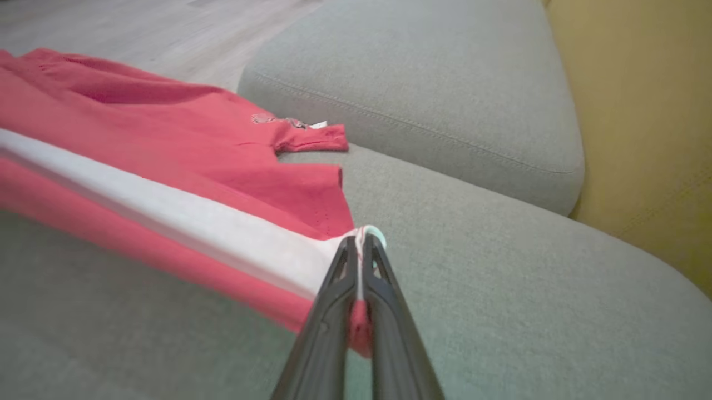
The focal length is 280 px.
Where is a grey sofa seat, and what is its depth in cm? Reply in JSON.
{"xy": [431, 73], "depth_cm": 41.3}
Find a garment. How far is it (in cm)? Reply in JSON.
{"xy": [260, 232], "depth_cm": 14.2}
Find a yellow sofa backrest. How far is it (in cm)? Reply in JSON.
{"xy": [634, 43], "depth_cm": 41.6}
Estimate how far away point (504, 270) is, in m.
0.205
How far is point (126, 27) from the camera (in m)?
1.156
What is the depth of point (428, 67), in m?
0.419
